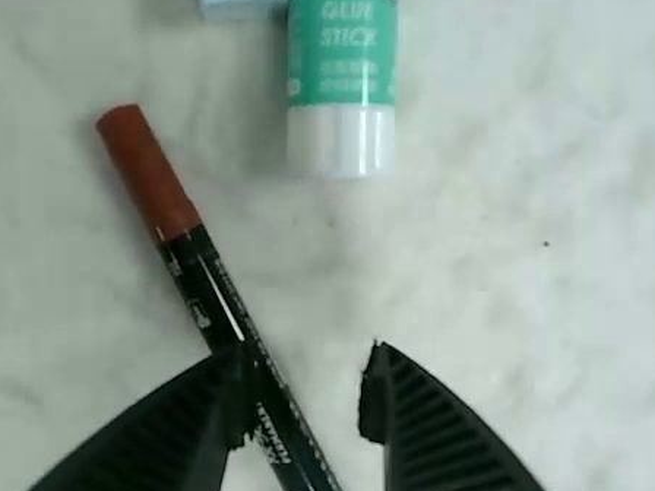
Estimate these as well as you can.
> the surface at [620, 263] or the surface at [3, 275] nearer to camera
Looks like the surface at [3, 275].
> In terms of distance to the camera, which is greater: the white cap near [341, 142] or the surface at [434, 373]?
The surface at [434, 373] is the farther one.
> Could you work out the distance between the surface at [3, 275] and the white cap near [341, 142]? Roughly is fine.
Estimated: 7 centimeters.
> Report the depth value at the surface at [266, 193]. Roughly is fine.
Its depth is about 13 centimeters.
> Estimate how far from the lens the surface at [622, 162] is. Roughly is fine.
Maybe 14 centimeters.
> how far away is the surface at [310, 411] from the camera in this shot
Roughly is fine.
Maybe 14 centimeters.
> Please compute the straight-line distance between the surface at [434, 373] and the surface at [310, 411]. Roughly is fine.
approx 3 centimeters
